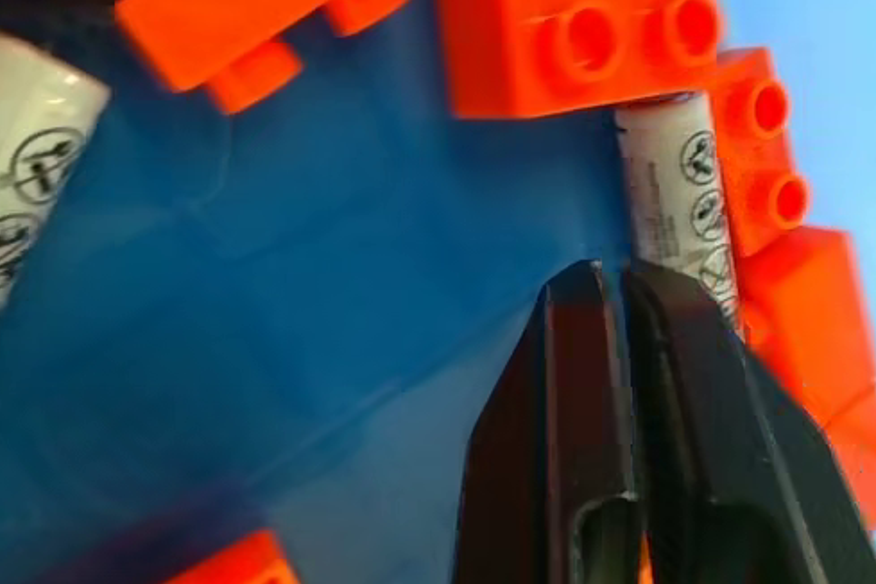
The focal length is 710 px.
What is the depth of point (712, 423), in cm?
6.3
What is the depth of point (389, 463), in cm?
10.0
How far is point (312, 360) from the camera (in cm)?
9.2
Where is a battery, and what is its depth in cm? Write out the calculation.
Pixel: (678, 201)
Edge pixels: (632, 223), (722, 209)
Size in the image = √((722 − 632)² + (223 − 209)²) = 91 px
Actual size ≈ 1.4 cm
Distance from the camera = focal length × actual size / size in the image = 710 × 1.4 / 91 = 10.9 cm
